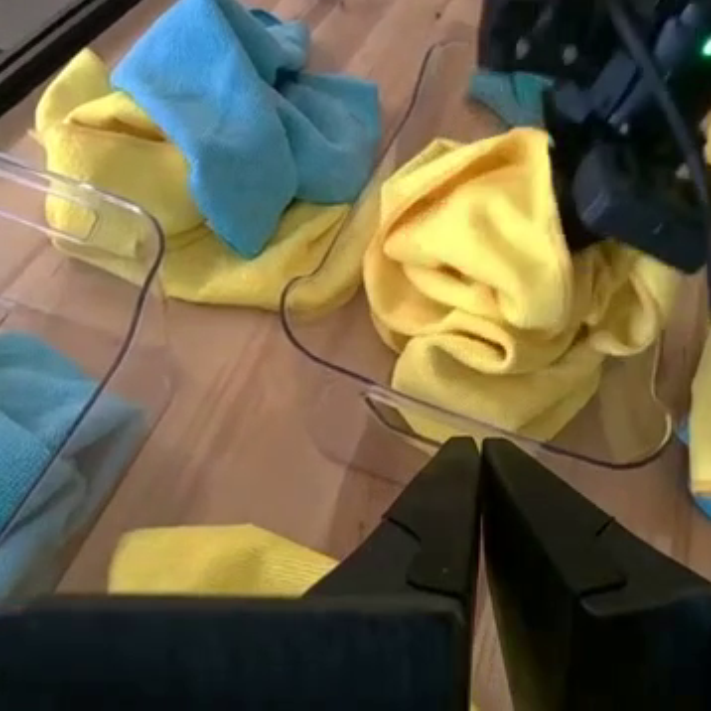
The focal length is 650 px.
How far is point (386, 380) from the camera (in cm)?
37.3
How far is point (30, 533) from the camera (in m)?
0.273
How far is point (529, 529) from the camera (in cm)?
7.3
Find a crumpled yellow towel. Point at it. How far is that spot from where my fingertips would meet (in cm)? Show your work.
Where the fingertips would meet: at (485, 472), depth: about 11.0 cm
Crumpled yellow towel: at (481, 294), depth: about 31.7 cm
Ahead = object depth - fingertip depth = 31.7 - 11.0 = 20.7 cm
Right of the fingertips: about 1.7 cm
Down from the fingertips: about -5.1 cm
Distance = sqrt(ahead^2 + right^2 + down^2) = sqrt(20.7^2 + 1.7^2 + (-5.1)^2) = 21.4 cm
